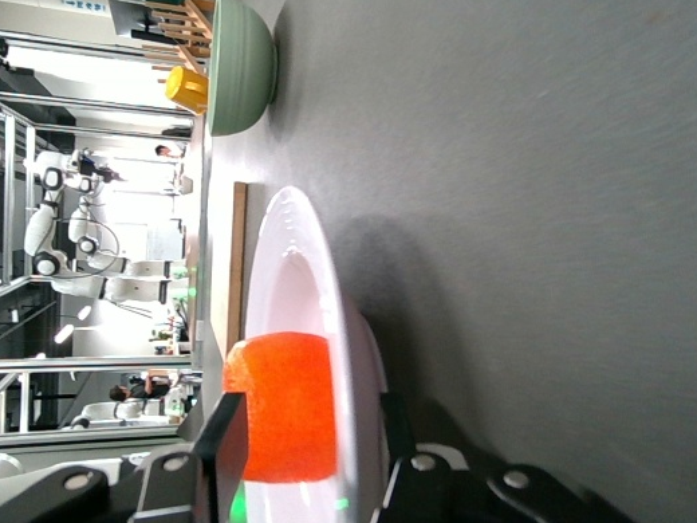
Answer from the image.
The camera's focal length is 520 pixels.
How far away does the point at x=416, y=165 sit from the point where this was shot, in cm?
approx. 19.2 cm
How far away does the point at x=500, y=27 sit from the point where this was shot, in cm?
approx. 14.4 cm
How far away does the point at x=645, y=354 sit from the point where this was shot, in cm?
approx. 9.8 cm
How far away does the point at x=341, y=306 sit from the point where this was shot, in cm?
approx. 15.7 cm
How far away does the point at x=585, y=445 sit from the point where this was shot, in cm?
approx. 11.1 cm
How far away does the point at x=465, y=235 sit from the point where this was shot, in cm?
approx. 15.8 cm
